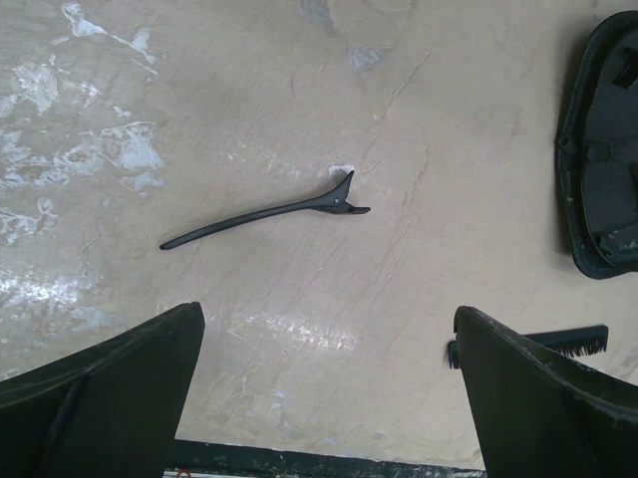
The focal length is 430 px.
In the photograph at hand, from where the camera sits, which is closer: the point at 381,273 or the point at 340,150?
the point at 340,150

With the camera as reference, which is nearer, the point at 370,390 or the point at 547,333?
the point at 370,390

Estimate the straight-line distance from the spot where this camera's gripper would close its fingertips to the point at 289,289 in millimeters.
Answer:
114

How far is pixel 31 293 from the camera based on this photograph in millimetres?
218

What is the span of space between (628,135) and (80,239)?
38.3cm

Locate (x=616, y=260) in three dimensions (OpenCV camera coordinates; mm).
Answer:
(232, 17, 315)

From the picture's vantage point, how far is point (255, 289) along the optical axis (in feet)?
0.832

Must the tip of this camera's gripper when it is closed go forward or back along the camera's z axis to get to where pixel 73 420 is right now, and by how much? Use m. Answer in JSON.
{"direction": "back", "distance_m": 0.068}

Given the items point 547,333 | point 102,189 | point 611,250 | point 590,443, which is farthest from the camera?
point 547,333

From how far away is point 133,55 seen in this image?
212mm

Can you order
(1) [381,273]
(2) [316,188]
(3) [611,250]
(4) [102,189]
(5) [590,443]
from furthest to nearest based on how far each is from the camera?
(3) [611,250], (1) [381,273], (2) [316,188], (4) [102,189], (5) [590,443]

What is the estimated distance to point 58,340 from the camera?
22.5 centimetres

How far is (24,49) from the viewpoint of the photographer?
0.199 metres

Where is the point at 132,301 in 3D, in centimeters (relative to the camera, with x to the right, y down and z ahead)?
(-9.8, 3.3, 23.3)

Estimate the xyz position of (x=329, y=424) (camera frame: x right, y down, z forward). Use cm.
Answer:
(0.8, 12.6, 28.8)

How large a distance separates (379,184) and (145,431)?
196mm

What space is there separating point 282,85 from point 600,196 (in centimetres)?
25.6

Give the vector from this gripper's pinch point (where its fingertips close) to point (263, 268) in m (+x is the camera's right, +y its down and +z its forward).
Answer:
(-0.035, -0.008, 0.104)

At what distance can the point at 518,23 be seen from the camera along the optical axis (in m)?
0.277

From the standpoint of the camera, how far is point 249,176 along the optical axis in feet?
0.788

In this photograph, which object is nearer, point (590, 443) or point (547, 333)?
point (590, 443)

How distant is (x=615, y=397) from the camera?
0.067 meters

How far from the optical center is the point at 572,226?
30.5 cm

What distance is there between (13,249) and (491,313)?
11.81 inches

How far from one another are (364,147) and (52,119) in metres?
0.160

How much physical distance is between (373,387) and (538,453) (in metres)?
0.222

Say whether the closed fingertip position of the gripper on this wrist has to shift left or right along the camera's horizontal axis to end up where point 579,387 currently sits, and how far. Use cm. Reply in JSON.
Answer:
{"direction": "right", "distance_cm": 4.4}
